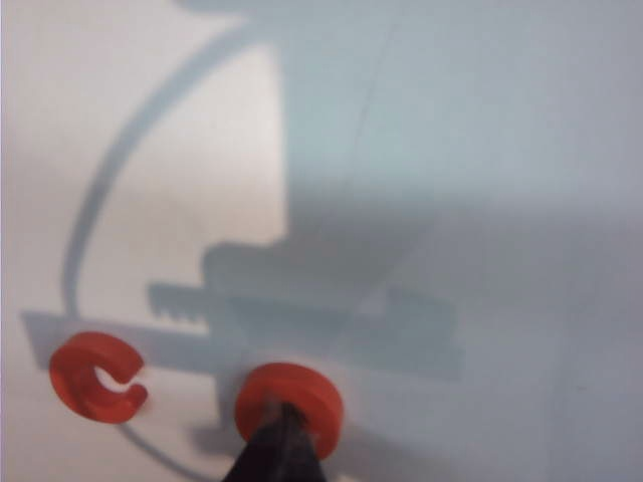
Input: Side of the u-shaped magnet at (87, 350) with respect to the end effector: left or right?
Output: Left.
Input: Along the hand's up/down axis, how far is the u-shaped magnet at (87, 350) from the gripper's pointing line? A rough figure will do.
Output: 1 centimeter up.
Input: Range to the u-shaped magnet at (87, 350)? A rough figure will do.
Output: 10 centimeters.
